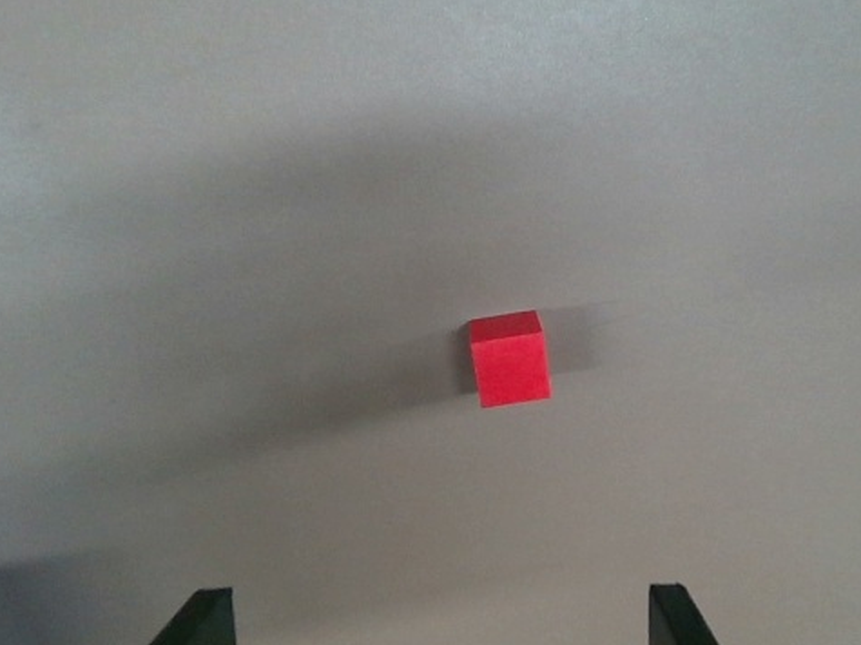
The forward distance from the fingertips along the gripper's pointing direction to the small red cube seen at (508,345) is 17.6 cm.
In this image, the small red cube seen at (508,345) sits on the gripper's right.
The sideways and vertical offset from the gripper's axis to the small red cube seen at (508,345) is 2.1 cm to the right and 3.9 cm up.
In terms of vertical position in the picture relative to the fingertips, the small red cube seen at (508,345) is further up.
